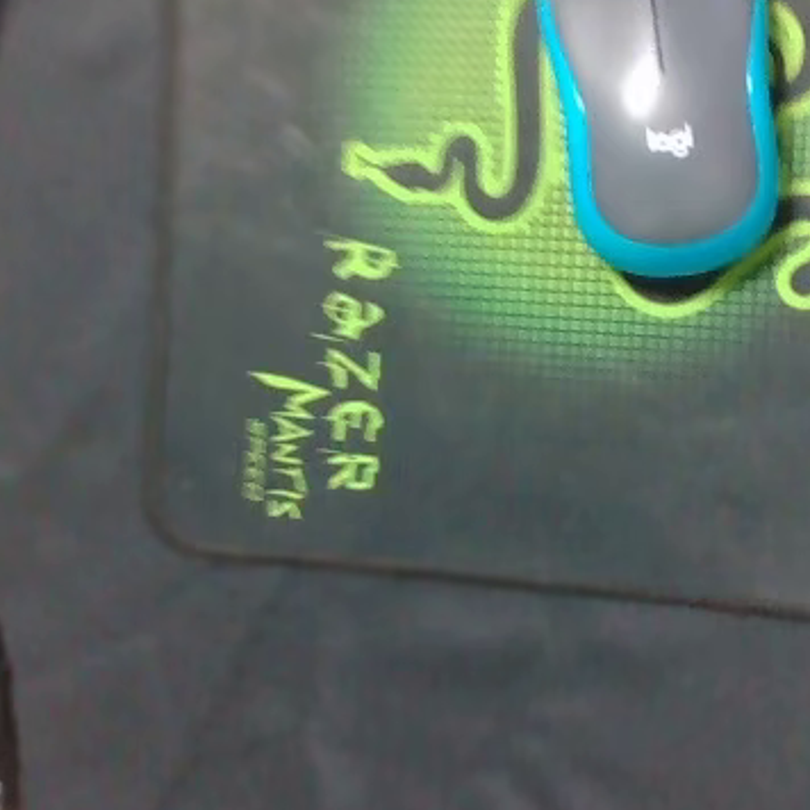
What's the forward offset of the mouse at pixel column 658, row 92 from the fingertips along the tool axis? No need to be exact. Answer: 25 cm
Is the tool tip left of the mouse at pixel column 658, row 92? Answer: Yes
